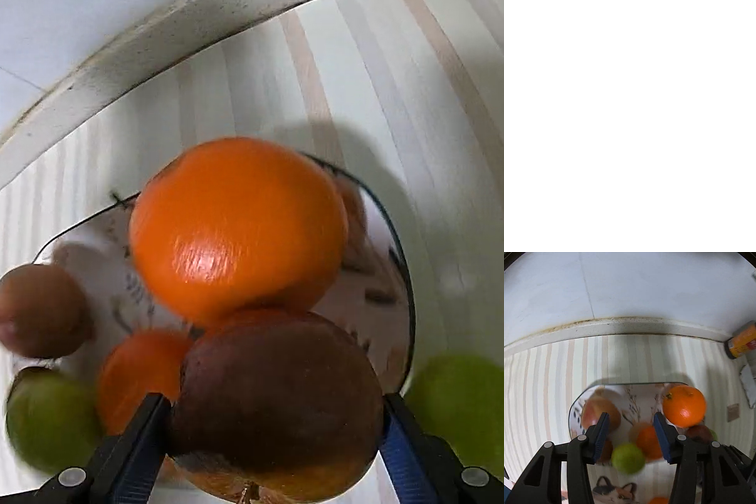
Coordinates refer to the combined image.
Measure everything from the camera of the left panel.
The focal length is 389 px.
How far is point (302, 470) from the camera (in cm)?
8.6
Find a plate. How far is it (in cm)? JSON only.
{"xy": [403, 275], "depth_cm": 14.0}
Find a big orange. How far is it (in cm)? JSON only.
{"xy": [237, 227], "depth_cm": 12.0}
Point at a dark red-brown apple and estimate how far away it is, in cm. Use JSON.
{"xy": [281, 382], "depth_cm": 8.8}
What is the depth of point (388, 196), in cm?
17.5
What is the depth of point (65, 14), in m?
0.182
